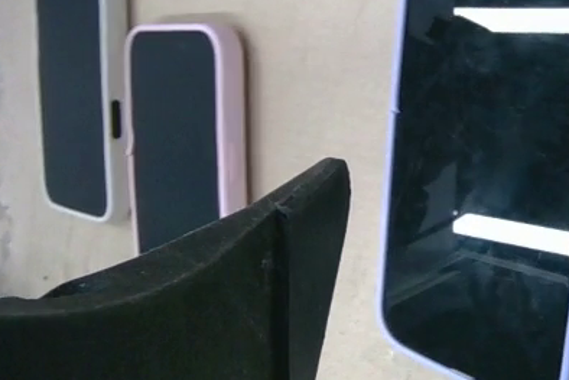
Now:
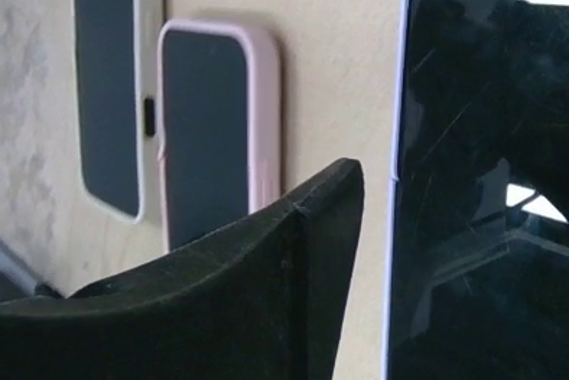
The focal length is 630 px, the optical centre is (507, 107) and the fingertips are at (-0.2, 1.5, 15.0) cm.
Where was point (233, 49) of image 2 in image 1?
[202, 42]
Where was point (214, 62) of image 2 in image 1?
[183, 56]
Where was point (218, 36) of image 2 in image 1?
[188, 32]
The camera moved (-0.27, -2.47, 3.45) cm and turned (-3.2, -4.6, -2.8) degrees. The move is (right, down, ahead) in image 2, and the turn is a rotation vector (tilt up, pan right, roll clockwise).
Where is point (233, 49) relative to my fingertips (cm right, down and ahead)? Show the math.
Same point in image 1: (202, 42)
Lens distortion: small
Corrected for the turn = (202, 42) rotated by (3.2, 4.6, 2.8) degrees = (264, -4)
Parallax in y = -4 - 49 = -53 px
Pixels from centre = -4 - 107 = -111 px
Depth = (focal length * move down - pixels from centre * move ahead) / parallax = (630 * (-2.47) - (-111) * 3.45) / (-53) = (-1556.1 - (-382.95)) / (-53) = -1173.15 / (-53) = 22.1 cm
Right of the camera = (x - centre x) * depth / focal length = (233 - 507) * 22.1 / 630 = -9.6 cm
Down from the camera = (y - centre y) * depth / focal length = (49 - 107) * 22.1 / 630 = -2.0 cm
From the fingertips = (right, down, depth) - fingertips = (-9.6, -2.0, 22.1) - (-0.2, 1.5, 15.0) = (-9.4, -3.5, 7.1) cm
Between the fingers? no
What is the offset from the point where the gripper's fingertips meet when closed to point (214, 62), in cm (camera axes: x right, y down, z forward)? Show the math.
Same point in image 1: (183, 56)
Lens distortion: small
Corrected for the turn = (183, 56) rotated by (3.2, 4.6, 2.8) degrees = (246, 9)
Parallax in y = 9 - 62 = -53 px
Pixels from centre = 9 - 107 = -98 px
Depth = (focal length * move down - pixels from centre * move ahead) / parallax = (630 * (-2.47) - (-98) * 3.45) / (-53) = (-1556.1 - (-338.1)) / (-53) = -1218 / (-53) = 23.0 cm
Right of the camera = (x - centre x) * depth / focal length = (214 - 507) * 23.0 / 630 = -10.7 cm
Down from the camera = (y - centre y) * depth / focal length = (62 - 107) * 23.0 / 630 = -1.6 cm
From the fingertips = (right, down, depth) - fingertips = (-10.7, -1.6, 23.0) - (-0.2, 1.5, 15.0) = (-10.5, -3.1, 8.0) cm
Between the fingers? no
